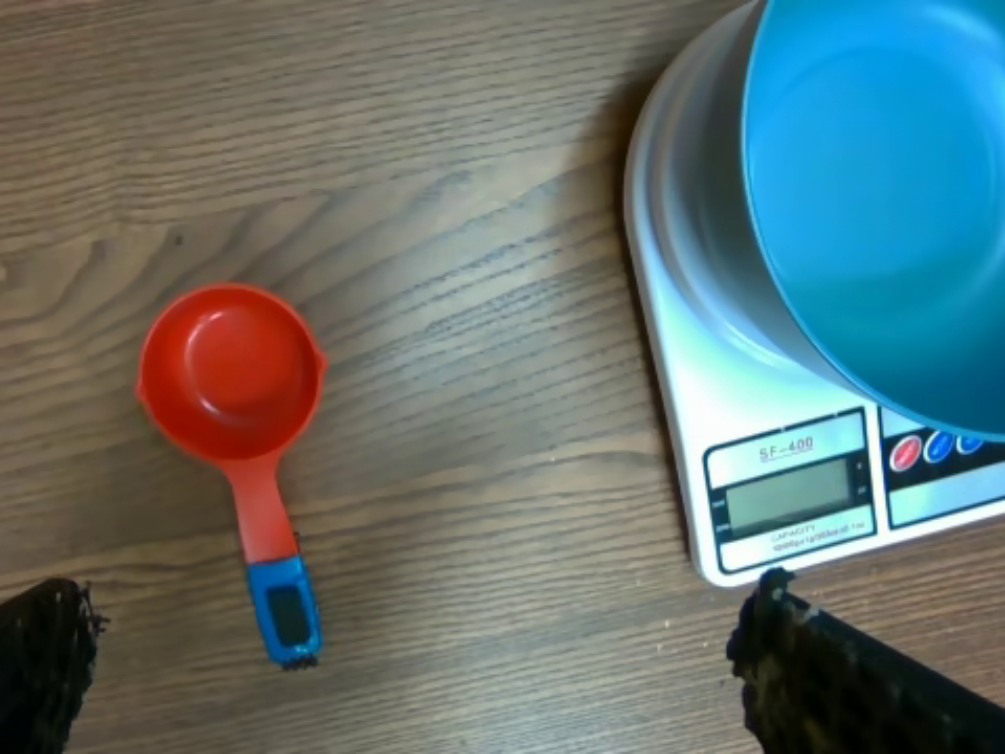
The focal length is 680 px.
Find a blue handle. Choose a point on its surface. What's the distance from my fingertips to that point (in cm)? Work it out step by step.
Where the fingertips would meet: at (418, 619), depth ≈ 9.5 cm
Blue handle: at (281, 583), depth ≈ 25.9 cm
Ahead = object depth − fingertip depth = 25.9 − 9.5 = 16.4 cm
Right of the fingertips ≈ -5.4 cm
Down from the fingertips ≈ 4.4 cm
Distance = √(ahead² + right² + down²) = √(16.4² + (-5.4)² + 4.4²) = 17.8 cm
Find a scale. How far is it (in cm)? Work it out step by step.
Location: (821, 480)
Edge pixels: (630, 149), (896, 541)
Span in the image = √((896 − 630)² + (541 − 149)²) = 474 px
Real span ≈ 19.3 cm
Distance = focal length × real span / span in the image = 680 × 19.3 / 474 = 27.7 cm
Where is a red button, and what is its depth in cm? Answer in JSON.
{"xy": [905, 457], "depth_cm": 27.0}
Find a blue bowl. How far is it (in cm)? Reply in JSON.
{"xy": [918, 147], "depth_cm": 24.0}
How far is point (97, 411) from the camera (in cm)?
26.8
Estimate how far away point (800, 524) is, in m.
0.272
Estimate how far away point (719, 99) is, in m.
0.196
